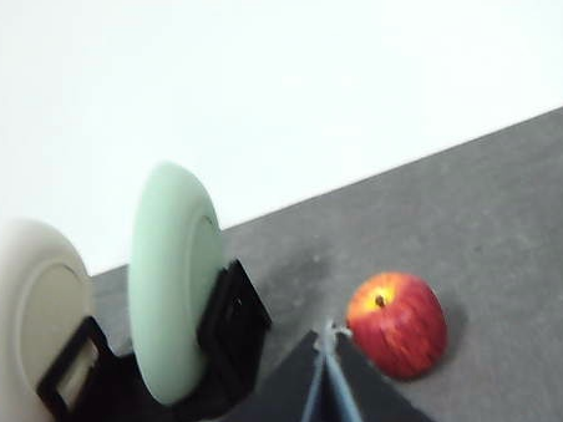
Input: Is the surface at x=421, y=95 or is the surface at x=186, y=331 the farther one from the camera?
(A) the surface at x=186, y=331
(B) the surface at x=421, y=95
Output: (B)
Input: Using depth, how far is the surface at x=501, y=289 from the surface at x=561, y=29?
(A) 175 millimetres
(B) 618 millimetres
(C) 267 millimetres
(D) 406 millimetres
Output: (D)
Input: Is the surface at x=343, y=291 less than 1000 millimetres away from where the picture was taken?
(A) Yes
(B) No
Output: (A)
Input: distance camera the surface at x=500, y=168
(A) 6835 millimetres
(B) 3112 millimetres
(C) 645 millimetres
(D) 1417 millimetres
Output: (C)
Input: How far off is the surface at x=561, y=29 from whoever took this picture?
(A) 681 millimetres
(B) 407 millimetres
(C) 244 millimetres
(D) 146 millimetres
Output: (A)
